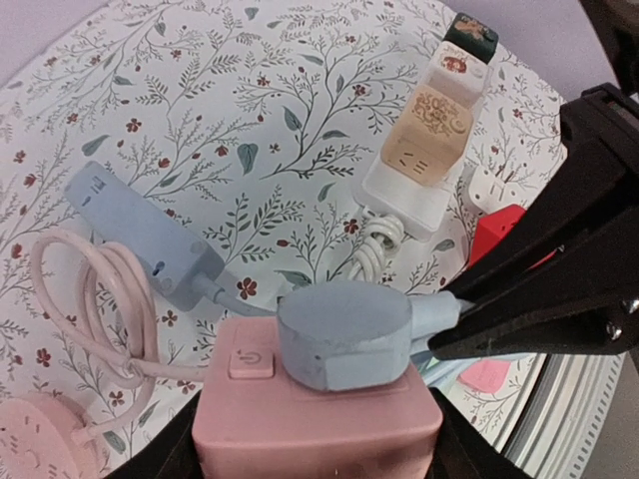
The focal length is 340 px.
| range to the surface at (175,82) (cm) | 32 |
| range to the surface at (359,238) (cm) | 30 |
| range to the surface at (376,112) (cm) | 35 |
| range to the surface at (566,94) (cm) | 46 |
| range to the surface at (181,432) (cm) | 7 |
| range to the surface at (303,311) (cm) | 8 |
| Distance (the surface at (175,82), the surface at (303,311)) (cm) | 33 |
